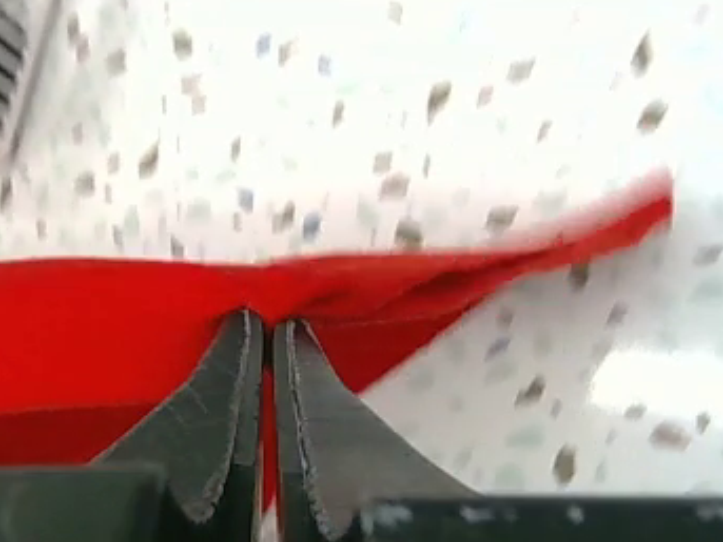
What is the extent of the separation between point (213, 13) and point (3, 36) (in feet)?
0.56

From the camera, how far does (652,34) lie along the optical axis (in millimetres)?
565

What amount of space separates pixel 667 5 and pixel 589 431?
0.29 metres

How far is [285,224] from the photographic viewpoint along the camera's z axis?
60.0 cm

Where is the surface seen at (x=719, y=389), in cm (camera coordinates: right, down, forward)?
(20.7, 6.8, 50.9)

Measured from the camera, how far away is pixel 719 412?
1.657 ft

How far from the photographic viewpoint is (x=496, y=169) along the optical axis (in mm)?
570

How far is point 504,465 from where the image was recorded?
0.53 meters

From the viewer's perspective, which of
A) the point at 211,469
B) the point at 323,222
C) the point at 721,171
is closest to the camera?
the point at 211,469

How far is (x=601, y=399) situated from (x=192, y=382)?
45.3cm

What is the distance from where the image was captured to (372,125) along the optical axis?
0.60m

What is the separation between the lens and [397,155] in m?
0.59

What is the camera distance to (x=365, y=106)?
60.5 centimetres

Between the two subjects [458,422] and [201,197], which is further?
[201,197]

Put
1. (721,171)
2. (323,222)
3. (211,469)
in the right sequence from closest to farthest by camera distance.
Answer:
(211,469), (721,171), (323,222)

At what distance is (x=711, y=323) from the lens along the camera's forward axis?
517 millimetres

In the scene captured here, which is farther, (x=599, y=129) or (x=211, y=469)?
(x=599, y=129)

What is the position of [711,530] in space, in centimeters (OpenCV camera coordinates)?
(1.4, 1.0, 3.5)

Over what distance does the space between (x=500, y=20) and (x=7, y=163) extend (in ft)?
1.37

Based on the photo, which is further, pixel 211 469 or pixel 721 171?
pixel 721 171

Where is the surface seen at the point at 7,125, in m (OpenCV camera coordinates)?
(-0.293, -0.120, 0.654)

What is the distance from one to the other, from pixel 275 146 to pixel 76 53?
21.4 centimetres

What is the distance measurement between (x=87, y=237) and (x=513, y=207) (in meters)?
0.33
